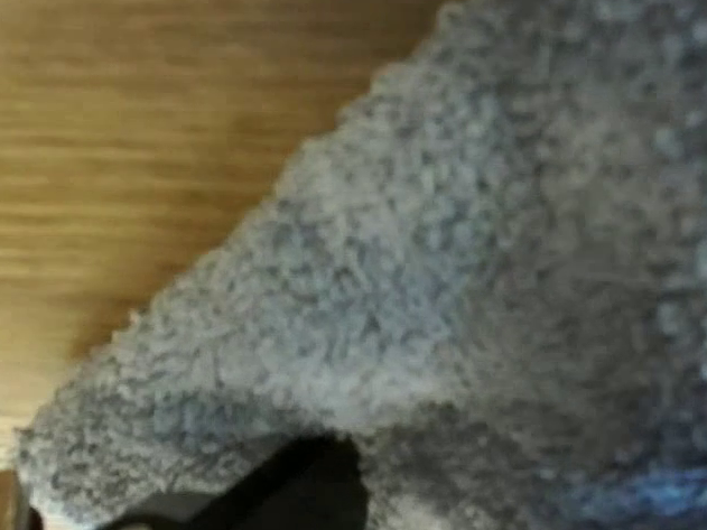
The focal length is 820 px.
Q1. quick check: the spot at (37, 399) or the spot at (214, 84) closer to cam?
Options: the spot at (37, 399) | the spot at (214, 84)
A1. the spot at (214, 84)

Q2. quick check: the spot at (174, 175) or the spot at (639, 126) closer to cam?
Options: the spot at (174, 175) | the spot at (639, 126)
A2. the spot at (639, 126)

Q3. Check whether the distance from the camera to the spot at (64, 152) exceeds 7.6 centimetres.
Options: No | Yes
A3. Yes

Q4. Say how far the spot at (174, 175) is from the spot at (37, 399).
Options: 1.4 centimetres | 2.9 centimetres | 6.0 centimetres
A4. 6.0 centimetres

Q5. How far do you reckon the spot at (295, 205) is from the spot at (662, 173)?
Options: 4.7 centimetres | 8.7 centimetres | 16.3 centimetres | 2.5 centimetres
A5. 4.7 centimetres

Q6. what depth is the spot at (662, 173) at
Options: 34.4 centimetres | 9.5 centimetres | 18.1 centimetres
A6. 9.5 centimetres

